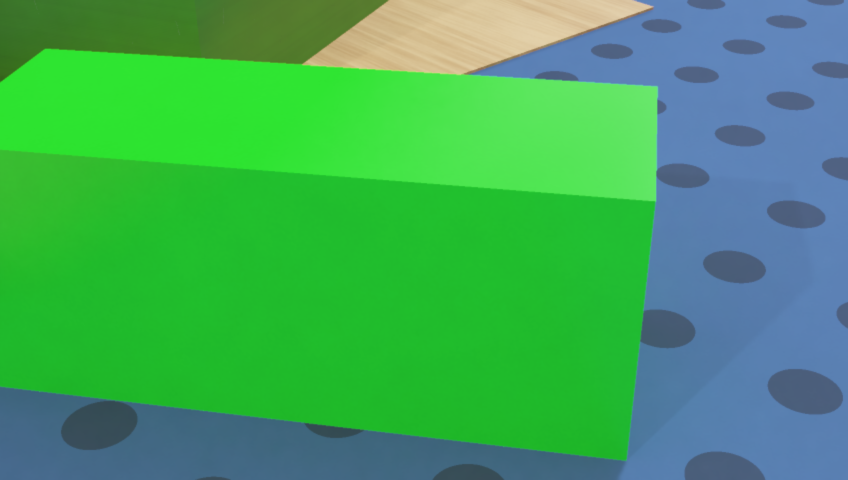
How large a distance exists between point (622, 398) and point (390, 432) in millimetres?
48

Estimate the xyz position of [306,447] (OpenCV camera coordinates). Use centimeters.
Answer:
(-2.3, 4.1, 21.6)

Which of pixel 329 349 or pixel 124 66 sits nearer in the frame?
pixel 329 349

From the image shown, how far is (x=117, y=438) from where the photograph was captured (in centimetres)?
21.9

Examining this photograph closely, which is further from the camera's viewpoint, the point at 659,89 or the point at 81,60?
the point at 659,89

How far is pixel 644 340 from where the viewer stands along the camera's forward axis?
24.6 centimetres

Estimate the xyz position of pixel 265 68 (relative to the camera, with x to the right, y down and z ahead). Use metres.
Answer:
(-0.034, -0.037, 0.234)

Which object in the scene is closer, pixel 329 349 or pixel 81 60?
pixel 329 349

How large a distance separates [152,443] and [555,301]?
0.087 m

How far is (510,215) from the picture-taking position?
189mm

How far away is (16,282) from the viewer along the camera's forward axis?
0.715ft

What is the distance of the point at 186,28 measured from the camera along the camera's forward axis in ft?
1.066

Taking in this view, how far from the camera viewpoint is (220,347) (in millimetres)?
217

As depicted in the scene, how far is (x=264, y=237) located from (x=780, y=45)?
0.267 meters

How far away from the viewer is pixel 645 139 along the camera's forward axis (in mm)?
202

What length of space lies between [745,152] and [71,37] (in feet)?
0.700

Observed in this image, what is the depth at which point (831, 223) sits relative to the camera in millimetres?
289
